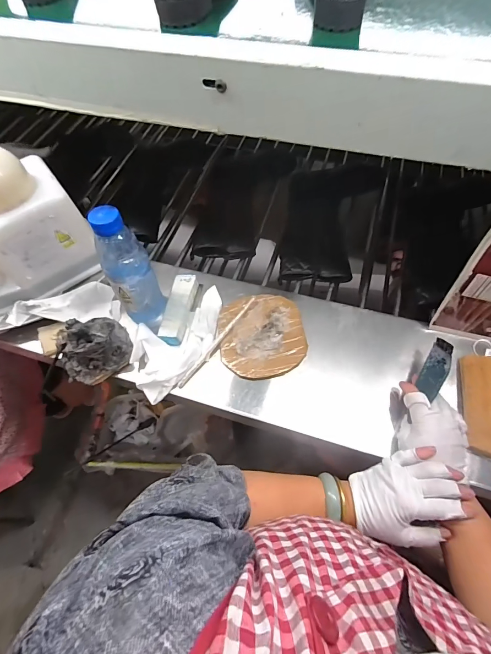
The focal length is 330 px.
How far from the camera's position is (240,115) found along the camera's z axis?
0.39 metres

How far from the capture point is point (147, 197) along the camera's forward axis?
88.1 cm

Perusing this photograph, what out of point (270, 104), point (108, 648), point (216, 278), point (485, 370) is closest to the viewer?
point (108, 648)

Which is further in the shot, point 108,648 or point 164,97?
point 164,97

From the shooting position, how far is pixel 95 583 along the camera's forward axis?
0.20 m

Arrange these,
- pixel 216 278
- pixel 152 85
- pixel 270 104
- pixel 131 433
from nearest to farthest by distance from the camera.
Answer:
pixel 270 104, pixel 152 85, pixel 216 278, pixel 131 433

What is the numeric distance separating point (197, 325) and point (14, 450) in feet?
2.27

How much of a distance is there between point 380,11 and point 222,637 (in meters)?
0.60

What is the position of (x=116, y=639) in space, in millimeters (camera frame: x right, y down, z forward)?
(-60, 145, 156)

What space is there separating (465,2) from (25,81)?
0.56m

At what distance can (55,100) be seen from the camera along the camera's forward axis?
1.514ft

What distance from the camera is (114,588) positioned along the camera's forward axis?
18.5 centimetres

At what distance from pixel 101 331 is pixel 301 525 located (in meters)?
0.39

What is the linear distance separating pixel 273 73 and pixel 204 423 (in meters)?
0.75

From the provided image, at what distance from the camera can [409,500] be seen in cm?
37.5

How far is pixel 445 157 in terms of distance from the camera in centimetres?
35.8

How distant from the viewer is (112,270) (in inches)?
19.10

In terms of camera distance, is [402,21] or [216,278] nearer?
[402,21]

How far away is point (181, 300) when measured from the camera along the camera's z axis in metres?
0.58

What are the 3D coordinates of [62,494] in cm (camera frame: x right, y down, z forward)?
(-65.1, 59.7, 121.0)

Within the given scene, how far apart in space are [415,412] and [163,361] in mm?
375

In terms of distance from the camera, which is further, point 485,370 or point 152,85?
point 485,370

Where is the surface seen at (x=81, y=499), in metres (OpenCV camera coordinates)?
(-0.581, 0.614, 1.206)
